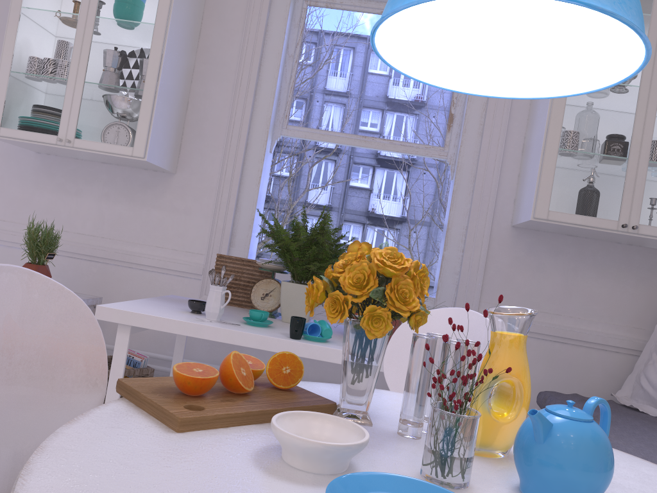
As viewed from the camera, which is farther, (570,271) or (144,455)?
(570,271)

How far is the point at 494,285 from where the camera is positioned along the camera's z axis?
2911 mm

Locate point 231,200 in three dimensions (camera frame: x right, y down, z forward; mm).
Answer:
(-522, -246, 3057)

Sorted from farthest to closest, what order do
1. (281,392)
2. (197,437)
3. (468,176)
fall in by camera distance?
(468,176), (281,392), (197,437)

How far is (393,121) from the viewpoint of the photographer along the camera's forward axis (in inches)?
123

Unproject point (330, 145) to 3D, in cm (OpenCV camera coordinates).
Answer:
(3, -114, 639)

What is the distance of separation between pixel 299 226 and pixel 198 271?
0.94m

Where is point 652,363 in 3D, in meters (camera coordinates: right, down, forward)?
(1.48, 0.53, 2.59)

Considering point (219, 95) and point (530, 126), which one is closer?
point (530, 126)

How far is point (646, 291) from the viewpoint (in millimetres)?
2839

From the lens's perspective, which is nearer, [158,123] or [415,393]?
[415,393]

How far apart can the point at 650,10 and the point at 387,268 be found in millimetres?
2282

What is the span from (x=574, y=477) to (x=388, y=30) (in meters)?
1.00

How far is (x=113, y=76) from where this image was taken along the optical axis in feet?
8.94

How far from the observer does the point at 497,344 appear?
1009 millimetres

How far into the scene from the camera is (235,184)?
3057 mm

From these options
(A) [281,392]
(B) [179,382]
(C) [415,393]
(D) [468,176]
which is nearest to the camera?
(B) [179,382]

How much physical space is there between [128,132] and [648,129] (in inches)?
92.8

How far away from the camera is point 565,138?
8.26 feet

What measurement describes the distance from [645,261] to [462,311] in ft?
5.46

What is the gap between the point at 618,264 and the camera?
9.37ft

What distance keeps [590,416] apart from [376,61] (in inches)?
104

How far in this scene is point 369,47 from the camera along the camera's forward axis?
3161 millimetres
